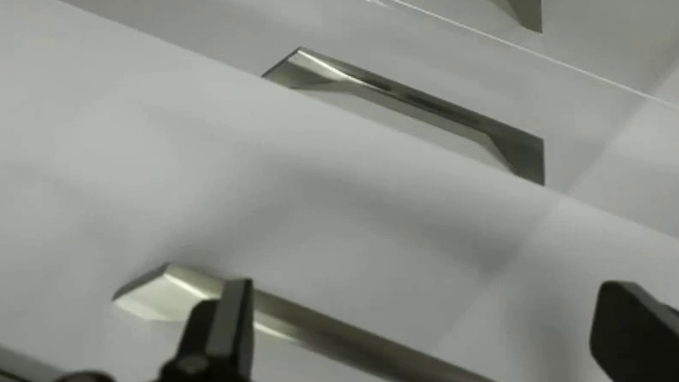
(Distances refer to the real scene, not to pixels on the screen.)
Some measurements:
What's the spatial distance between the spot at (x=56, y=270) and the spot at (x=212, y=324)? Roughly is fine. Tell me briefly. Close to 14 cm.
In terms of depth, which comes first from the camera: the spot at (x=244, y=326) or the spot at (x=623, y=283)? Tell me briefly. Closer: the spot at (x=244, y=326)
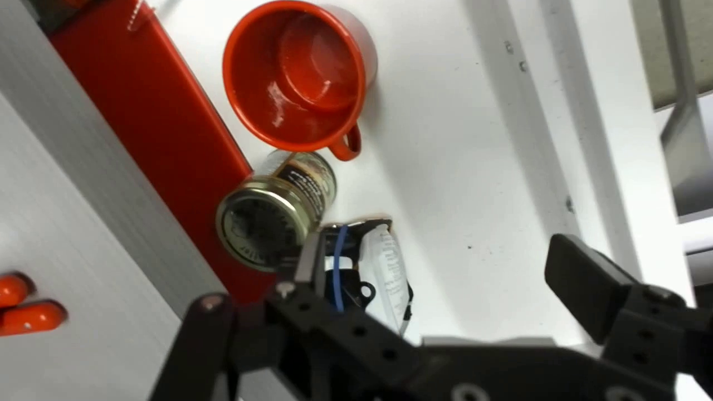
What's the spatial distance between the cup near (x=301, y=73) and the red tray near (x=145, y=128)? Roughly is fine. Tell me briefly. Close to 16 cm.
In terms of depth, which comes first from the camera: the red tray near (x=145, y=128) or the cup near (x=301, y=73)? Tell me briefly. Closer: the cup
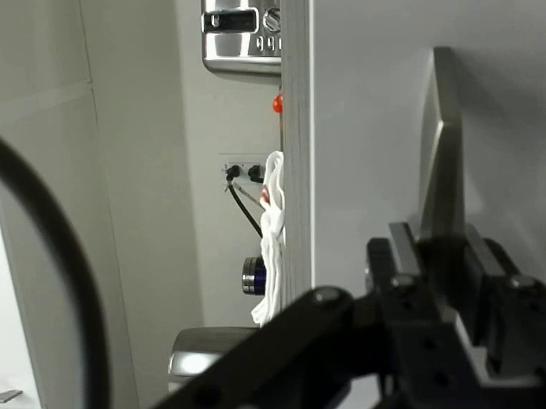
What's the spatial distance between the spot at (x=394, y=112) and the silver handle near (x=441, y=168)? Roughly is fine. Tell me briefly. Close to 3 cm.
In terms of depth, which comes first from the camera: the silver handle near (x=441, y=168) or the spot at (x=20, y=61)? Tell me briefly. Closer: the silver handle near (x=441, y=168)
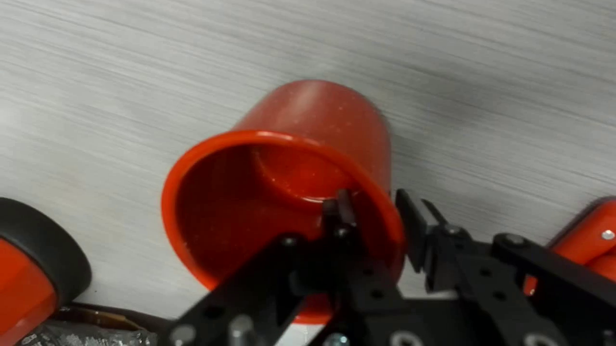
What's the spatial distance between the cup near (x=289, y=110) and the spot at (x=362, y=126)? Roughly is fine. Tell me briefly. Close to 3 cm.
In terms of depth, which comes first from the camera: the cup near (x=289, y=110) or the spot at (x=101, y=237)? Tell me briefly. Closer: the cup near (x=289, y=110)
